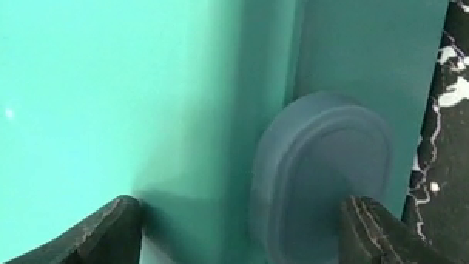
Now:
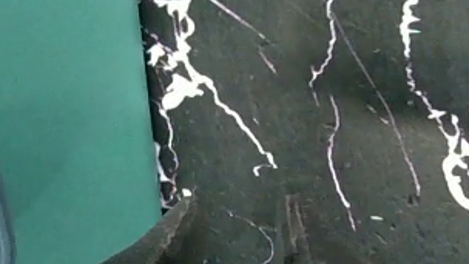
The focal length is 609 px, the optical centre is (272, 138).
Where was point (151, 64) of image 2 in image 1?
[440, 62]
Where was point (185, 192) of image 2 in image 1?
[434, 185]
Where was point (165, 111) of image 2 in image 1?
[439, 108]
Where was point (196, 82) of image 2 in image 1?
out of view
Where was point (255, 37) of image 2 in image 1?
out of view
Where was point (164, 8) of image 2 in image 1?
out of view
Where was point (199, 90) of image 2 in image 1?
out of view
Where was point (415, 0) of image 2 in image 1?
out of view
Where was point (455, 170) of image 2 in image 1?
out of view
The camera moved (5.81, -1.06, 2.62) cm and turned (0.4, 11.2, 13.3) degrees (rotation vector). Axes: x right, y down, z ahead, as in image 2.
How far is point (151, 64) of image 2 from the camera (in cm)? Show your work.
Same point in image 1: (440, 62)
Lens distortion: small
Without the rotation = (440, 62) rotated by (-0.4, -11.2, -13.3) degrees = (297, 47)
Shift in x = 297 - 151 = 146 px
Pixels from centre = 297 - 272 = 25 px
Depth = (focal length · move right - pixels from centre · move ahead) / shift = (609 · 5.81 - 25 · 2.62) / 146 = (3538.29 - 65.5) / 146 = 3472.79 / 146 = 23.8 cm
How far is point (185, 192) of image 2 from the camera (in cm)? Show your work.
Same point in image 1: (434, 185)
Lens distortion: small
Without the rotation = (434, 185) rotated by (-0.4, -11.2, -13.3) degrees = (319, 164)
Shift in x = 319 - 185 = 134 px
Pixels from centre = 319 - 272 = 47 px
Depth = (focal length · move right - pixels from centre · move ahead) / shift = (609 · 5.81 - 47 · 2.62) / 134 = (3538.29 - 123.14) / 134 = 3415.15 / 134 = 25.5 cm
